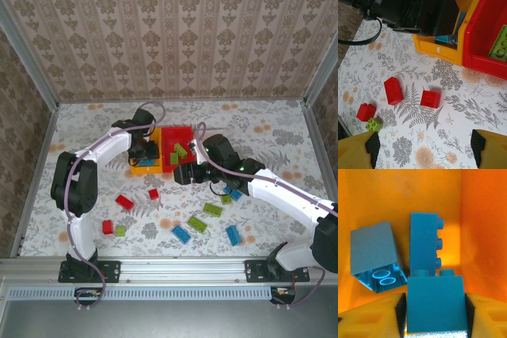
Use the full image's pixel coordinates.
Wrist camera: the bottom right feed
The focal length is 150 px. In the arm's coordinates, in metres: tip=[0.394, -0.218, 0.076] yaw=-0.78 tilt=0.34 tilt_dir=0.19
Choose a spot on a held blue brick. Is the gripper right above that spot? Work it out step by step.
Held blue brick: at (435, 301)
Where the gripper would land: (435, 300)
Offset right in the picture ≈ -0.002 m
Offset up in the picture ≈ 0.006 m
Picture right, in the arm's axes = (cos(yaw), sin(yaw)) = (cos(-0.78), sin(-0.78)) = (0.711, -0.703)
Picture up, in the arm's axes = (-sin(yaw), cos(yaw)) = (0.703, 0.711)
Move = offset right × picture right + offset up × picture up = -0.002 × (0.711, -0.703) + 0.006 × (0.703, 0.711) = (0.003, 0.006) m
Target = tip + move = (0.394, -0.218) + (0.003, 0.006) = (0.397, -0.212) m
Length of the move = √(0.003² + 0.006²) = 0.007 m
Lined up (within 0.02 m)? 0.007 < 0.02, so yes
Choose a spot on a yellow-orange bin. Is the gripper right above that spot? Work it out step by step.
Yellow-orange bin: at (489, 209)
Where the gripper would land: (435, 300)
Offset right in the picture ≈ 0.035 m
Offset up in the picture ≈ 0.054 m
Picture right, in the arm's axes = (cos(yaw), sin(yaw)) = (cos(-0.78), sin(-0.78)) = (0.711, -0.703)
Picture up, in the arm's axes = (-sin(yaw), cos(yaw)) = (0.703, 0.711)
Move = offset right × picture right + offset up × picture up = 0.035 × (0.711, -0.703) + 0.054 × (0.703, 0.711) = (0.063, 0.014) m
Target = tip + move = (0.394, -0.218) + (0.063, 0.014) = (0.457, -0.204) m
Length of the move = √(0.063² + 0.014²) = 0.065 m
Lined up (within 0.02 m)? 0.065 ≥ 0.02, so no
